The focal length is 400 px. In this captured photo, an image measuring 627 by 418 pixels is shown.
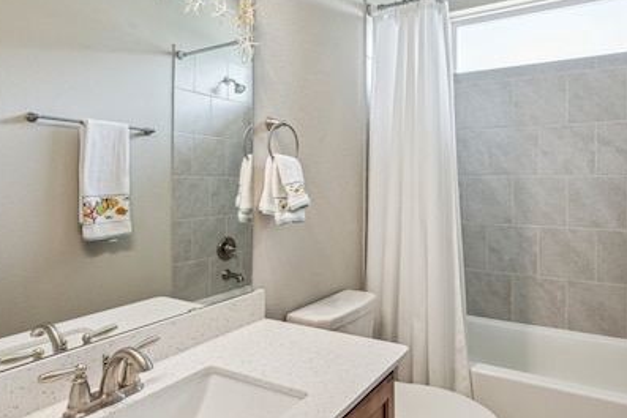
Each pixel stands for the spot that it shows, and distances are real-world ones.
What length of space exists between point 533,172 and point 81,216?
7.26ft

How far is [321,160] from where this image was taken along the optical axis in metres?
1.78

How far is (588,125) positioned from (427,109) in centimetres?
105

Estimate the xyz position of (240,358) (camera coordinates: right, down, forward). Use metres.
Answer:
(-0.18, 0.40, 1.13)

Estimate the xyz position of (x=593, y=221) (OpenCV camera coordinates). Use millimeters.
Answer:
(1599, 74, 2039)

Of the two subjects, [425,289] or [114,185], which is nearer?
[114,185]

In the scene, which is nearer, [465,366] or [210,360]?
[210,360]

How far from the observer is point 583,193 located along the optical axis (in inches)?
80.9

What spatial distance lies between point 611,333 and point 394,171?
157cm

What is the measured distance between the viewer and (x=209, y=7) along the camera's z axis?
1299 millimetres

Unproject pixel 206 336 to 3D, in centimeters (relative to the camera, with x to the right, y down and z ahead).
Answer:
(-30, 37, 127)

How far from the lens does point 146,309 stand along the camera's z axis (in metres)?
1.16

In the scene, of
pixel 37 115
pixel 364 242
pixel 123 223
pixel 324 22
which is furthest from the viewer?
pixel 364 242

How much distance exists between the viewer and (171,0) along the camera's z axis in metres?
1.21

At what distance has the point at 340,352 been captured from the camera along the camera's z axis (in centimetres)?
112

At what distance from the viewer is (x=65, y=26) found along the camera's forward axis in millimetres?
981

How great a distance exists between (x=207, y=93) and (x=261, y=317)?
0.77 metres

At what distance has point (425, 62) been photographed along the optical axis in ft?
5.88

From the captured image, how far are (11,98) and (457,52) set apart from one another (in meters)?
2.39

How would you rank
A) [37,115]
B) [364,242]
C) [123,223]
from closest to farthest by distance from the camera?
[37,115] < [123,223] < [364,242]

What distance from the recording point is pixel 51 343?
38.3 inches

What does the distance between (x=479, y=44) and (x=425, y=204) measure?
4.48ft

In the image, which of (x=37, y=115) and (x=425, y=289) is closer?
(x=37, y=115)
